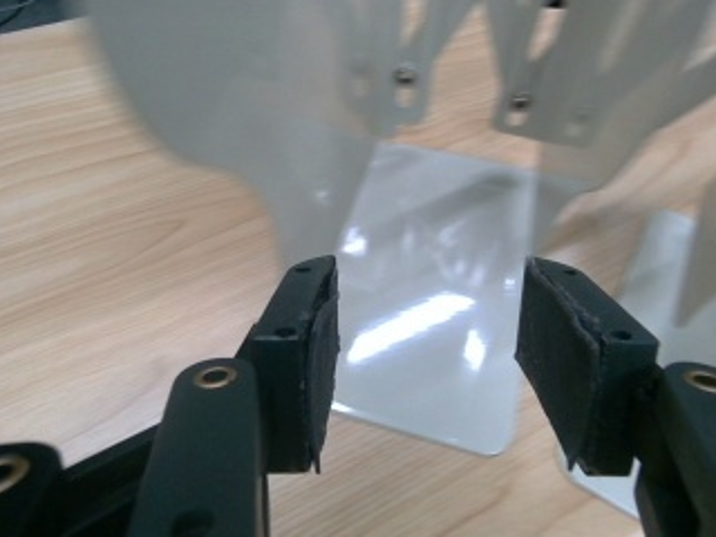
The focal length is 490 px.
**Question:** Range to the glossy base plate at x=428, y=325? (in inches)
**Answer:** 7.5

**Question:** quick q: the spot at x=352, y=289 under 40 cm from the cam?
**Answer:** Yes.

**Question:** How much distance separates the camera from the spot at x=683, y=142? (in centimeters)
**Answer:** 24.8

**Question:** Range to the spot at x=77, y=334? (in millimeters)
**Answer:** 190

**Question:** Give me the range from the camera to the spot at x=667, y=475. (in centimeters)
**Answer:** 6.4

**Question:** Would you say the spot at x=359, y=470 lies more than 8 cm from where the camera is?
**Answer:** Yes.

